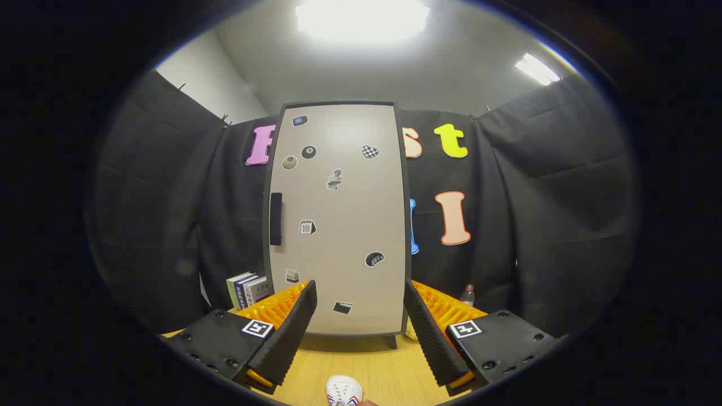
How far does the camera sit from the sticker-dotted shoe cabinet door at pixel <344, 225>, in inches? Number only. Answer: 17.0
Distance of the point at <357, 290> from the lens, in inches? Number only. Answer: 16.2
Where along the depth axis is the point at <386, 144>, counting from the camera, in inches? Number only. Answer: 18.4
The point at <489, 223> or the point at <385, 304>, which one's closer? Answer: point at <385, 304>
Looking at this photo, is the point at <252, 214> or the point at <406, 202> farther from where the picture was taken? Answer: point at <252, 214>
